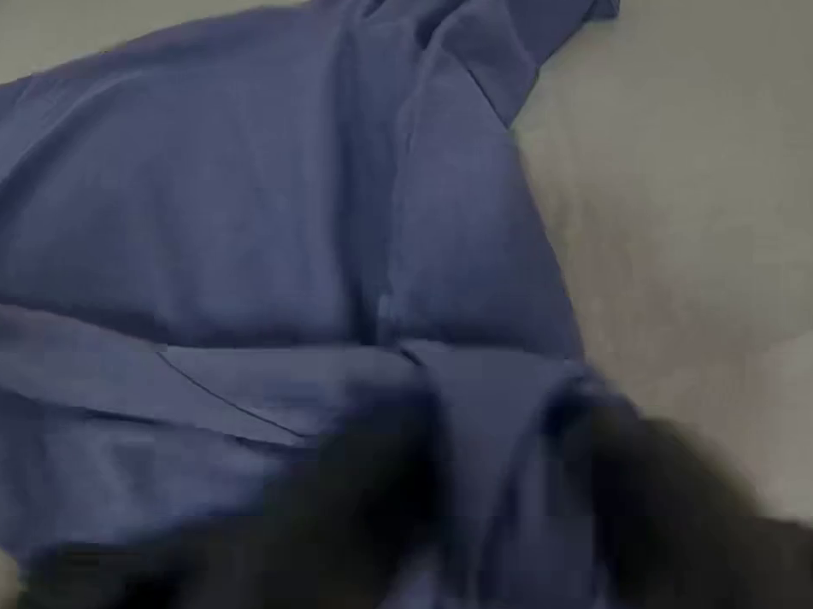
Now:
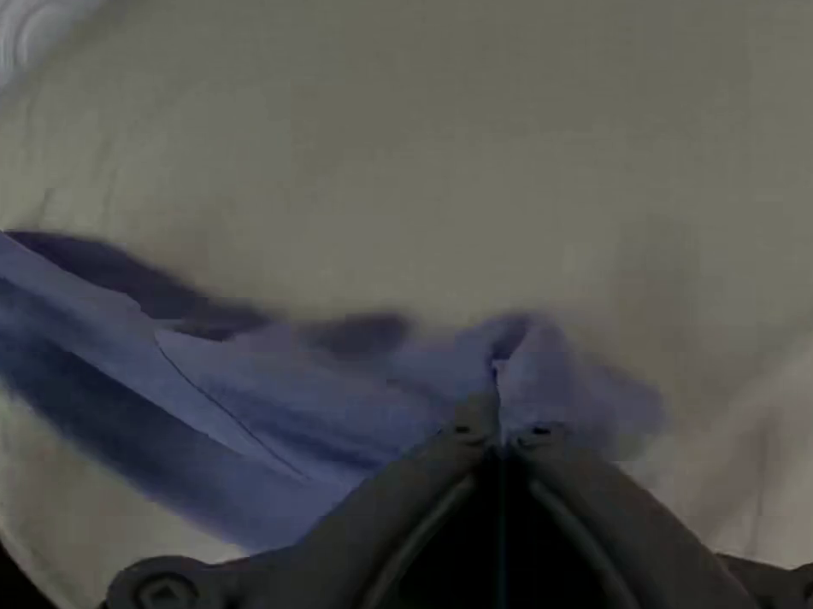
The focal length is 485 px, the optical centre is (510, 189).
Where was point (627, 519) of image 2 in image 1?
on the gripper
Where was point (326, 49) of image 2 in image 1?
[149, 46]
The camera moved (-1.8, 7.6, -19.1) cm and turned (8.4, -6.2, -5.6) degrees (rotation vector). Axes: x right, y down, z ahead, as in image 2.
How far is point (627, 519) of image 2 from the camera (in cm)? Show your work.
Same point in image 1: it moves with the camera, so can't triangulate
Estimated depth ≈ 6.0 cm
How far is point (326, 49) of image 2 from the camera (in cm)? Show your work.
Same point in image 1: (149, 46)
Lens distortion: too large to triangulate
Estimated depth ≈ 53.1 cm
